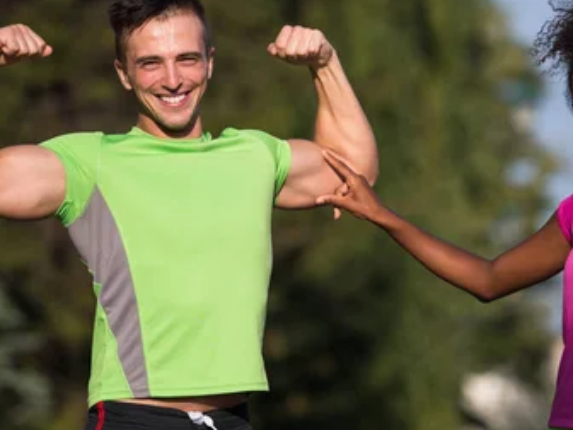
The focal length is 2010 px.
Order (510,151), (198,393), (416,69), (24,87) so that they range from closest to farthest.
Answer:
(198,393)
(24,87)
(416,69)
(510,151)

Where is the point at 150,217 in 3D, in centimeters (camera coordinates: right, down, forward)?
(-36, 1, 529)

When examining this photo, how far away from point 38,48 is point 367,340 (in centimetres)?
2261

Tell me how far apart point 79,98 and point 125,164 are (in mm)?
19227

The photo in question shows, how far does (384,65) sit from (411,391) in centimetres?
466

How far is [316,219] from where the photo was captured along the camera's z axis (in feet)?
86.0

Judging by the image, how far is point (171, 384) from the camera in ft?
17.1

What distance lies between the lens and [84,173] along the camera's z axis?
5407 millimetres

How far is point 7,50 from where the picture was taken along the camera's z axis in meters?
5.52

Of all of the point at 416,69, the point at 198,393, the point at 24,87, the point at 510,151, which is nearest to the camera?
the point at 198,393

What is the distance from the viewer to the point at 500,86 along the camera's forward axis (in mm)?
42554

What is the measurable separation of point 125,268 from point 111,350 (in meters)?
0.22

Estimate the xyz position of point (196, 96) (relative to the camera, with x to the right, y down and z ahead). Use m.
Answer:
(-0.25, -0.33, 5.55)

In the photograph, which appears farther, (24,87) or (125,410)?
(24,87)

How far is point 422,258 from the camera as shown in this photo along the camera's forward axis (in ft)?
20.3

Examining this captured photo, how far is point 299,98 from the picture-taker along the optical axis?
25531 millimetres

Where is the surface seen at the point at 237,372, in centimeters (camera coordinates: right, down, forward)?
(-13, 41, 527)

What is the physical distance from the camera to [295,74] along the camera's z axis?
84.8 ft

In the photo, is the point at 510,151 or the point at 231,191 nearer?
the point at 231,191

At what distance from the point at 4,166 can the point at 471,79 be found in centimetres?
2675

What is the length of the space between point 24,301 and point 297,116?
4.03 metres

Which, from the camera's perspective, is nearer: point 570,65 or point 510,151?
point 570,65

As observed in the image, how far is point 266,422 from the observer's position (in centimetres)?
2708
